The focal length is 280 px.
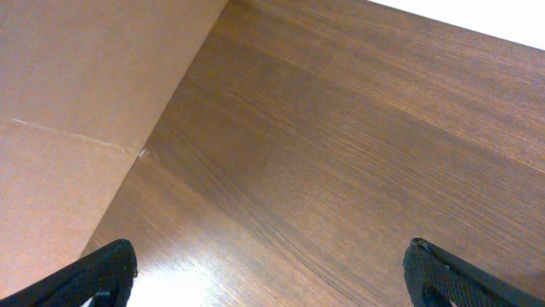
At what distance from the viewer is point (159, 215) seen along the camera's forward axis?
50.0 centimetres

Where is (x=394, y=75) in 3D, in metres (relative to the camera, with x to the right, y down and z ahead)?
(0.183, -0.119, 0.416)

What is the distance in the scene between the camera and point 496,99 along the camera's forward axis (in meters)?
0.37

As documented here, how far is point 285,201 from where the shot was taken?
1.415 ft

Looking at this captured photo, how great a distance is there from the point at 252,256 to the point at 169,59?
0.37 meters

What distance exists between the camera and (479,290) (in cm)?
6.3

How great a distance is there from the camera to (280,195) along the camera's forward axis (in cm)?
43.6

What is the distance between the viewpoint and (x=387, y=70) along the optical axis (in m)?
0.42

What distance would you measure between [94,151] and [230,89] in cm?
25.7

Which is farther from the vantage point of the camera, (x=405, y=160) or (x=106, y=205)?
(x=106, y=205)

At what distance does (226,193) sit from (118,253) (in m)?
0.38

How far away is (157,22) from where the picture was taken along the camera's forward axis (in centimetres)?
45.4

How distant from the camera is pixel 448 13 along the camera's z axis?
39.3 centimetres

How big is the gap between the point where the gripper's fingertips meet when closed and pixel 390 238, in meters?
0.33

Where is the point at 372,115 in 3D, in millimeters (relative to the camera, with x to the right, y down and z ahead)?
(149, -58, 415)

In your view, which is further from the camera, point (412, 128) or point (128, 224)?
point (128, 224)

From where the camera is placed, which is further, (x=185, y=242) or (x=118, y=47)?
(x=185, y=242)

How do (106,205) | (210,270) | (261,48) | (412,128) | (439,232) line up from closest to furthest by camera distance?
(439,232), (412,128), (210,270), (261,48), (106,205)

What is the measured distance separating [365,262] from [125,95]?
1.515 ft

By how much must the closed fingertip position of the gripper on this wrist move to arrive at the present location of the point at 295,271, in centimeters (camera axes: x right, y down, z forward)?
(3.3, 13.9, 31.2)

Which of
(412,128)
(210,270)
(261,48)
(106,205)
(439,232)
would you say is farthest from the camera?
(106,205)

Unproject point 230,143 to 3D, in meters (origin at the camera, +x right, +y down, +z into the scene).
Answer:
(-0.075, -0.018, 0.481)

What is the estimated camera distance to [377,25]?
0.44 meters

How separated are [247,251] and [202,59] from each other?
0.36 meters

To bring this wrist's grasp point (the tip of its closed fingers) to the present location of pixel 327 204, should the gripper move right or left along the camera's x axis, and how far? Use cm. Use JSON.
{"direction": "right", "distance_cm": 8.1}

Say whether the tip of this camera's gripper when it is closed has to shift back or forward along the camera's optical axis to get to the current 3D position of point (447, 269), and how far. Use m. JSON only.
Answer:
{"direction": "back", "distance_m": 0.022}

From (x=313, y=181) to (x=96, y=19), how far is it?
0.39m
